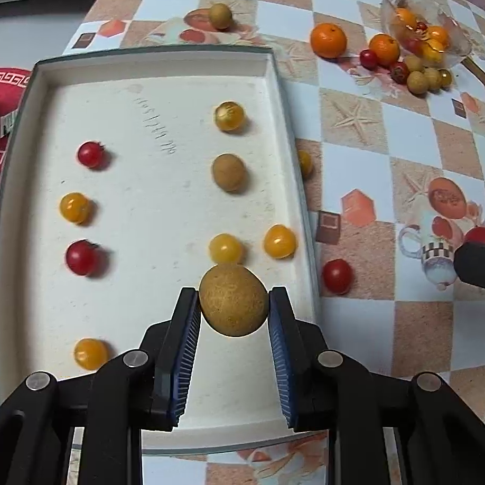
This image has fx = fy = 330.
[request] Which is further into the scene, the white tray seen at (141, 101) or the tan fruit seen at (232, 296)?
[reply] The white tray
[request] Confirm or deny: the tan fruit seen at (232, 296) is wider than 1 cm. (yes/no)
[reply] Yes
